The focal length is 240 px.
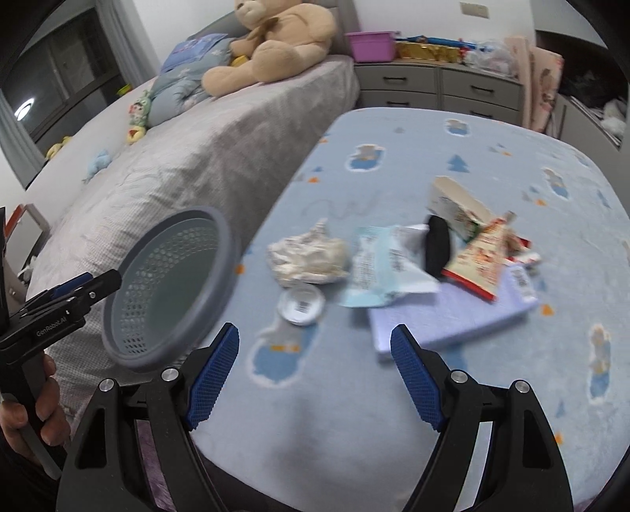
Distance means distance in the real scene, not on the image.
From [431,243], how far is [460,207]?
5.2 cm

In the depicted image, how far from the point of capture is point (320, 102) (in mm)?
814

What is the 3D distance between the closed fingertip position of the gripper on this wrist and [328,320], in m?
0.085

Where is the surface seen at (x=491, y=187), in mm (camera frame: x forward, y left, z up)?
(256, -243, 105)

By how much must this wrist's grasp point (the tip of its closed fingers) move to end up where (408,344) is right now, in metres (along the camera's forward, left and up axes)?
(-0.036, -0.038, 0.002)

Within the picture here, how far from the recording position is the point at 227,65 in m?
1.012

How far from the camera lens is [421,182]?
29.0cm

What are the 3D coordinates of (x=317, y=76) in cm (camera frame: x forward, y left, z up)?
(77.3, -0.8, 76.5)

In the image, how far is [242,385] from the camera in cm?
19.2

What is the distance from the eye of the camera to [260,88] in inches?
29.04

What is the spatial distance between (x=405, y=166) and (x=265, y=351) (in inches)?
11.95

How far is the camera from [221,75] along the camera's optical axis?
79.5 centimetres

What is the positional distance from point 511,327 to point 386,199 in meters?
0.206

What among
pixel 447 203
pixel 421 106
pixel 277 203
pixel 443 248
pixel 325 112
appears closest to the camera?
pixel 443 248

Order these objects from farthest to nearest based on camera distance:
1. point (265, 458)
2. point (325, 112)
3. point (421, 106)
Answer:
point (421, 106) > point (325, 112) > point (265, 458)

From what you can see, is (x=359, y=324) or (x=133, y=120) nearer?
(x=359, y=324)

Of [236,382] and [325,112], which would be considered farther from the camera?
[325,112]

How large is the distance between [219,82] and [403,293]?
1187mm

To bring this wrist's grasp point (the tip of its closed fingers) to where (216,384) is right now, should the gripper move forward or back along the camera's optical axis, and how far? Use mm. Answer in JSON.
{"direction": "back", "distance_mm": 47}

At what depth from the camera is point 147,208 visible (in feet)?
1.315

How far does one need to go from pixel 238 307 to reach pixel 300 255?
0.089 m

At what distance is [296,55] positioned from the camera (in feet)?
2.166

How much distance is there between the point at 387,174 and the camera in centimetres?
31.4

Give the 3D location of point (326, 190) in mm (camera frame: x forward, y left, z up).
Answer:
(321, -14, 100)

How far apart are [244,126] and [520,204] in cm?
64.9

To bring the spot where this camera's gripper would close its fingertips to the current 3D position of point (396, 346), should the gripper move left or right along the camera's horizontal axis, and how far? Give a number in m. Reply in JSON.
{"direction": "right", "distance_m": 0.037}

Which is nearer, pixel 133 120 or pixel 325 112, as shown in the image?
pixel 325 112
